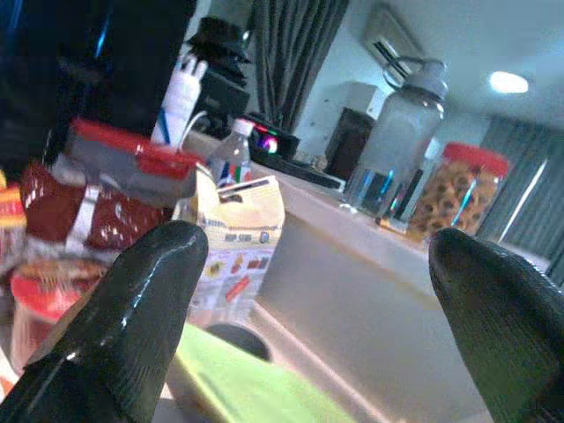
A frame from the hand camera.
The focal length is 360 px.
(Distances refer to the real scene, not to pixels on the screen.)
Prompt: Between pixel (533, 319) and pixel (379, 411), how far is it? No need to be exact.
Response: 45 centimetres

Prompt: Estimate how far from the lens pixel (121, 149) is. No need to be exact.
Response: 47 centimetres

Prompt: Tell me how far into the scene pixel (379, 411) sits, measured from the camera. No need to be exact.
Response: 44 centimetres

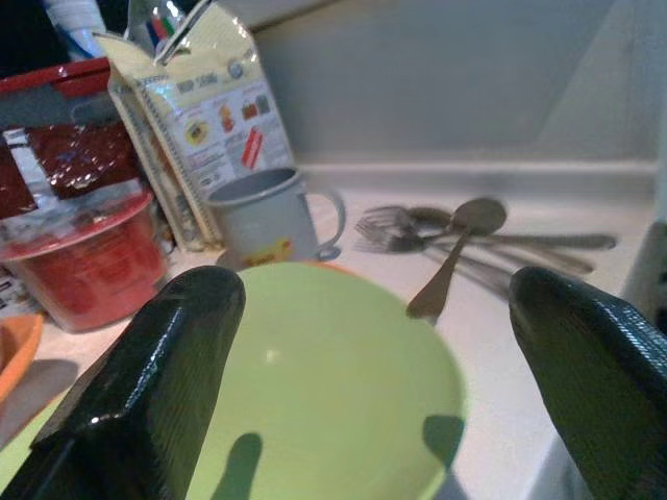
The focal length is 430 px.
Prompt: Between pixel (60, 278) and pixel (216, 99), how far is it? No need to be exact.
Response: 22 centimetres

Prompt: Estimate how far from the lens pixel (199, 142) is. No need to be exact.
Response: 41 centimetres

Prompt: Tell me how far into the scene pixel (638, 139) sits, measured from the camera. No need to be exact.
Response: 30 centimetres

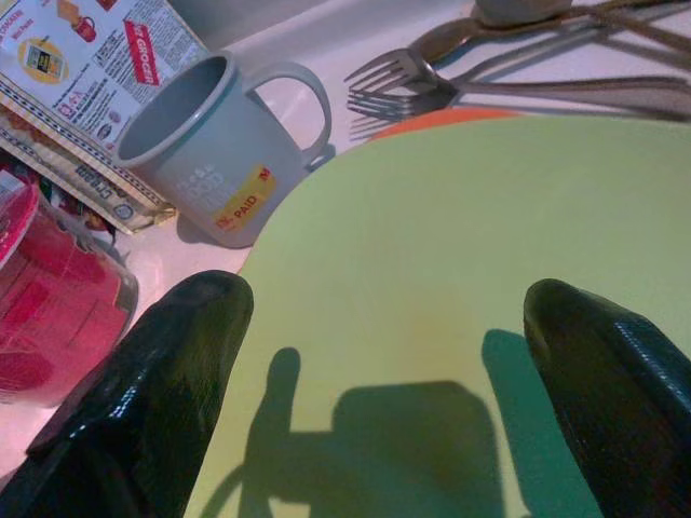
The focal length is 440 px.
Prompt: Between pixel (407, 59) and pixel (59, 381), how far is it? No need to be exact.
Response: 28 centimetres

Prompt: Estimate how far from the lens pixel (148, 202) is. No need to be exact.
Response: 33 centimetres

Prompt: Tell me how far into the scene pixel (27, 165) sits, measured from the camera. No need to be exact.
Response: 32 centimetres

